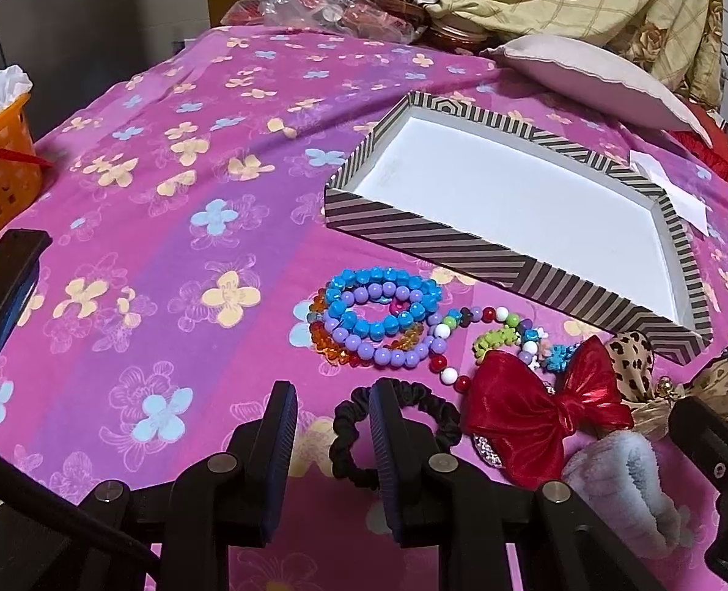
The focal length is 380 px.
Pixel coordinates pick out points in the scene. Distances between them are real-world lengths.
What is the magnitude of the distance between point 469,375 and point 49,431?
0.875ft

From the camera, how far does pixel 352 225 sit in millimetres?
271

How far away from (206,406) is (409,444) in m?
0.145

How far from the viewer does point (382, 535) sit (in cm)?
15.8

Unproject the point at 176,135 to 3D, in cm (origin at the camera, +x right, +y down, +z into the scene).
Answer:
(-21.6, -19.0, 37.3)

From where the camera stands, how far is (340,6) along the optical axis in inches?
28.76

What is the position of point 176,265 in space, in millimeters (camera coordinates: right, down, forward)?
(-136, -22, 251)

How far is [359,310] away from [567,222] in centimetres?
22.6

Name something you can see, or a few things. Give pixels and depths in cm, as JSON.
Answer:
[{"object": "black scrunchie", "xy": [343, 433], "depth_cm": 18.3}]

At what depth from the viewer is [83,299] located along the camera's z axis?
22.4 centimetres

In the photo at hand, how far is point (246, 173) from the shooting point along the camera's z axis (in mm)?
322

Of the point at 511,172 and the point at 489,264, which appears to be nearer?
the point at 489,264

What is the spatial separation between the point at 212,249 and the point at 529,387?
0.232m

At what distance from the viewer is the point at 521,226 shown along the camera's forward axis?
11.98 inches

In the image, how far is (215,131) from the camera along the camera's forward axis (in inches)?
13.63

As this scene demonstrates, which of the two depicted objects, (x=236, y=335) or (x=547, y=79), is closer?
(x=236, y=335)

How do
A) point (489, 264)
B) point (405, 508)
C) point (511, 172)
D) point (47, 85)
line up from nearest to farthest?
point (405, 508) → point (489, 264) → point (511, 172) → point (47, 85)

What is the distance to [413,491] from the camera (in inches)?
2.89
